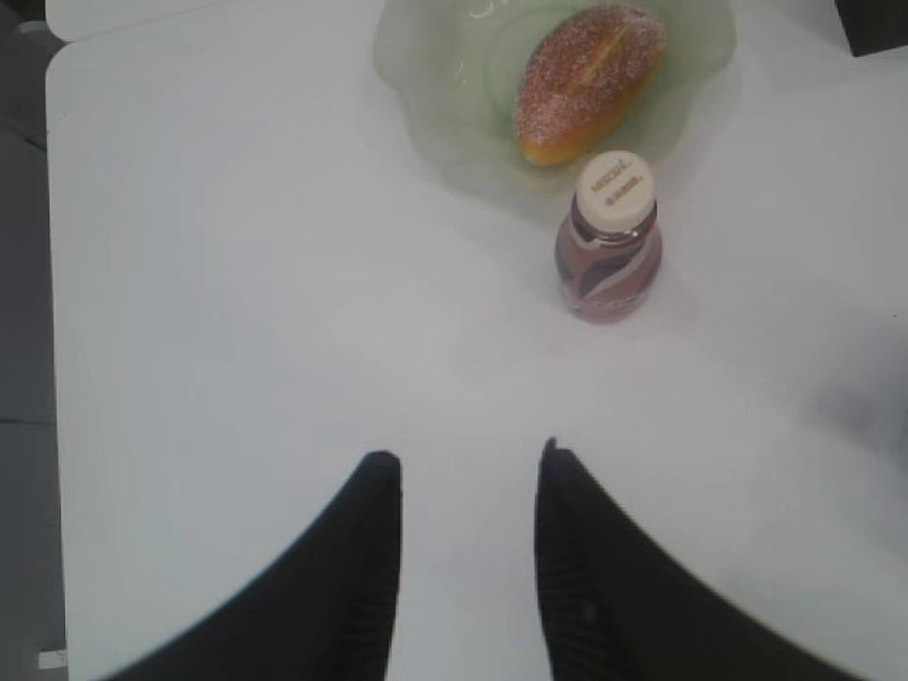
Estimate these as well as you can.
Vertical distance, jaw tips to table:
321 mm
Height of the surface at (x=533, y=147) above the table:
37 mm
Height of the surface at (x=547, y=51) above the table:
58 mm
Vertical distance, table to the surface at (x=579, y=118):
51 mm
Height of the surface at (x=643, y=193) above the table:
163 mm
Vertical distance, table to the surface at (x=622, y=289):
82 mm
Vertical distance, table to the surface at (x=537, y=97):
53 mm
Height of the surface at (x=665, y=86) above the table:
27 mm
